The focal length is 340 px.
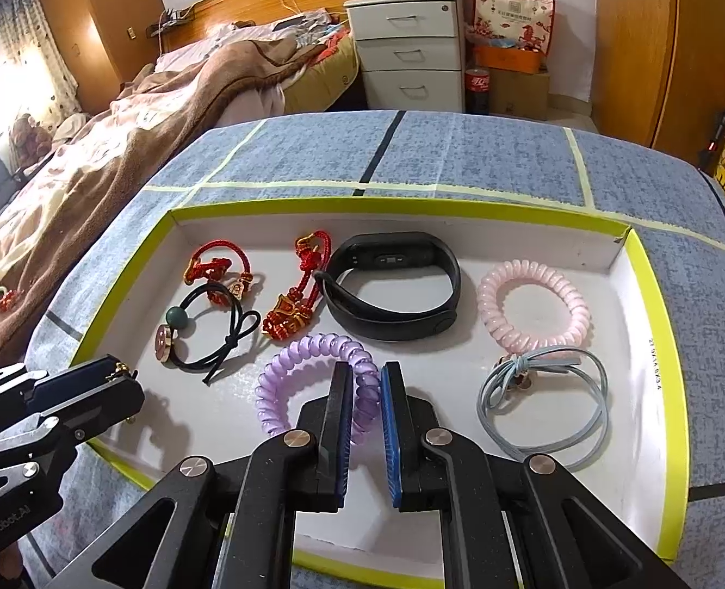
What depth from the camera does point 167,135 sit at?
570 mm

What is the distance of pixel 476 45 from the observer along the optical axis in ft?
3.36

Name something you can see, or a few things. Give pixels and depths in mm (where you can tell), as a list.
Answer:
- brown blanket [93,153]: 739 mm
- purple spiral hair tie [305,353]
- yellow-green tray [675,391]
- grey-blue elastic [545,403]: 115 mm
- pink spiral tie [532,304]
- black wristband [394,288]: 161 mm

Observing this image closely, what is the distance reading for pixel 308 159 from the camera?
25.4cm

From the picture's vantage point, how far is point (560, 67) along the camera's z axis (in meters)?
1.08

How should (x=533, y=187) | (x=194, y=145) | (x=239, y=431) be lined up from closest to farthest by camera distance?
(x=239, y=431) → (x=533, y=187) → (x=194, y=145)

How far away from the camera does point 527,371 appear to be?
11.9cm

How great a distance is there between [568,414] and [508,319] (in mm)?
51

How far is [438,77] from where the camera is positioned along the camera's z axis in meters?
1.02

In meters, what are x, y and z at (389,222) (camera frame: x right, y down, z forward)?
(0.013, -0.036, 0.163)

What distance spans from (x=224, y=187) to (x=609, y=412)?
0.982ft

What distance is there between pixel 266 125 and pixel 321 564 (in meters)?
0.37

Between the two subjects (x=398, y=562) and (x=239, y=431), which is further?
(x=239, y=431)

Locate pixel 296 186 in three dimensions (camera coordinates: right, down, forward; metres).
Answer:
(-0.049, -0.079, 0.233)

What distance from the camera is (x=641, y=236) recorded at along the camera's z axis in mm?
153

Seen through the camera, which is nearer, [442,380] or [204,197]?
[442,380]

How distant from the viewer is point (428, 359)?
0.14 m

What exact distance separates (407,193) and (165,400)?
0.18 meters
